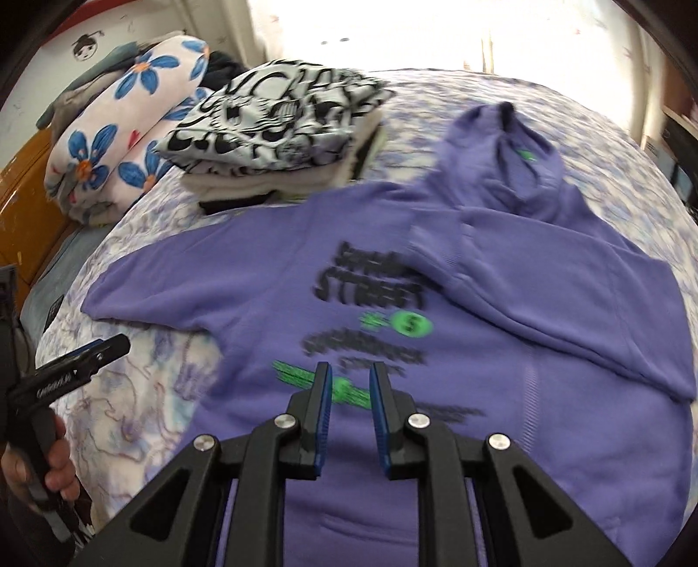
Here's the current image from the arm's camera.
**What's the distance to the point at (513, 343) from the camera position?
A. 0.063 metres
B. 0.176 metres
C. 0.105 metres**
B

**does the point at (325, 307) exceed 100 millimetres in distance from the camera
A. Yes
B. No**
A

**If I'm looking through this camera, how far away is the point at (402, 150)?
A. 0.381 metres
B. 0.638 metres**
A

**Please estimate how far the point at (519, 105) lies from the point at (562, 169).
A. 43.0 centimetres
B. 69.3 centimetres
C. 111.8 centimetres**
A

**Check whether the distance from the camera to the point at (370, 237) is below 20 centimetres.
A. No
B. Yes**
A

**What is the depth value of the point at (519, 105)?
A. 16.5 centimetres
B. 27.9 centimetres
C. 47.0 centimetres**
C

